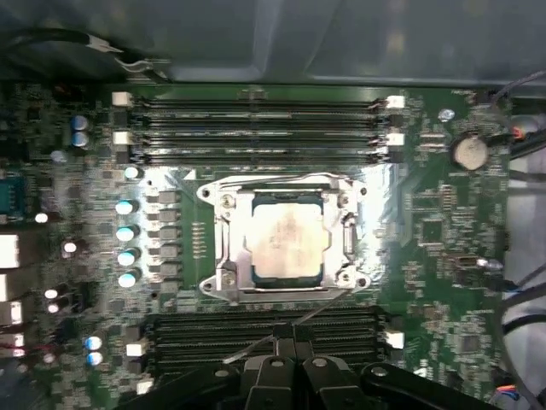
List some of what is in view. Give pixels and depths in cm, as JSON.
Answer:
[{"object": "chip", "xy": [286, 235], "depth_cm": 19.8}, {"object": "board", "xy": [444, 257], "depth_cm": 21.6}]

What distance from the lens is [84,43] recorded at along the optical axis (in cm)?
14.3

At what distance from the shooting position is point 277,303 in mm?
207

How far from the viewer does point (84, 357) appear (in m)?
0.201

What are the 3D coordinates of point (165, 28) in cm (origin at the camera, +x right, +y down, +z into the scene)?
(-4.5, -7.6, 14.0)

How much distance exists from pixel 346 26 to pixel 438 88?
0.105 meters

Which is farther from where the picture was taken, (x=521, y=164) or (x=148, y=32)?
(x=521, y=164)

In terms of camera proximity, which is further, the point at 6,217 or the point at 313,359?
the point at 6,217

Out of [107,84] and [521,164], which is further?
[521,164]

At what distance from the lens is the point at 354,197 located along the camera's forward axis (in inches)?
8.01

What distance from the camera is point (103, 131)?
0.193 m

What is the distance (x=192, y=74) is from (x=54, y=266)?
0.450 feet

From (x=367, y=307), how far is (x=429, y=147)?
0.352ft

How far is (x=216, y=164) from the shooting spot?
0.653 ft

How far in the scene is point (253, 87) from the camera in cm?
19.8

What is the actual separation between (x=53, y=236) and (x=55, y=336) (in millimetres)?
56

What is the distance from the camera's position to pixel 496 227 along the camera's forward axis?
0.713ft

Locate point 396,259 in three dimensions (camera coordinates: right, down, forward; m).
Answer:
(0.078, 0.032, 0.213)
